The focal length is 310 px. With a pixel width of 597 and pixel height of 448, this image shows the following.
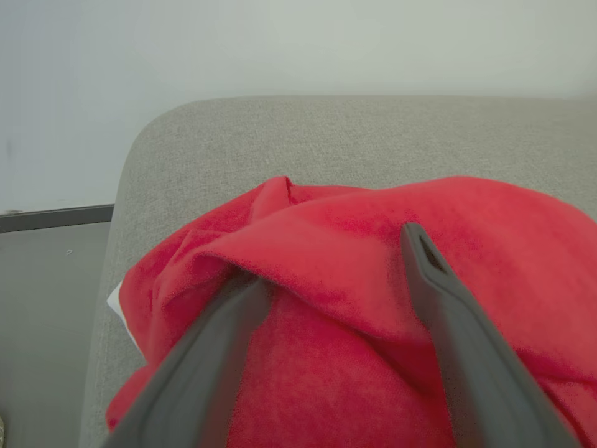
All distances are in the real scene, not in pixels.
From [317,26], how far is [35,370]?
1.951 feet

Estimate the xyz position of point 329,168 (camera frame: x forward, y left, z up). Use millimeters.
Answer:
(212, -22, 38)

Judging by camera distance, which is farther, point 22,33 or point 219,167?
point 22,33

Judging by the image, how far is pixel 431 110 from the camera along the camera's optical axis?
25.6 centimetres

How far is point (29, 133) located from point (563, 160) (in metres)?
0.612

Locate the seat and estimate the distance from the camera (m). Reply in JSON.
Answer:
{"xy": [360, 137], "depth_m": 0.233}

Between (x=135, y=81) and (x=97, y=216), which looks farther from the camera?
(x=97, y=216)

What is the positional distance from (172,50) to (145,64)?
0.038 metres

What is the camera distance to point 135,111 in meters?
0.431

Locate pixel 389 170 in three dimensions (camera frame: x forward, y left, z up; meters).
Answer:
(0.210, -0.063, 0.037)

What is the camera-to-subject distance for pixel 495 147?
0.228m

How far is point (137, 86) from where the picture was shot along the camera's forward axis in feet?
1.322

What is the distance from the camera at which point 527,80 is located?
46.6 centimetres

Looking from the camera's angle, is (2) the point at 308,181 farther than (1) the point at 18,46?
No

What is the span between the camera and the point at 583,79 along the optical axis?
18.78 inches

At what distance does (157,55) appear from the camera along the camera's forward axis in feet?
1.231

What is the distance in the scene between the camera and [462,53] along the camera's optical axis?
41.6 cm

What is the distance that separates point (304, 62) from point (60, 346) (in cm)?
53.2

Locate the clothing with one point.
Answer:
(485, 262)
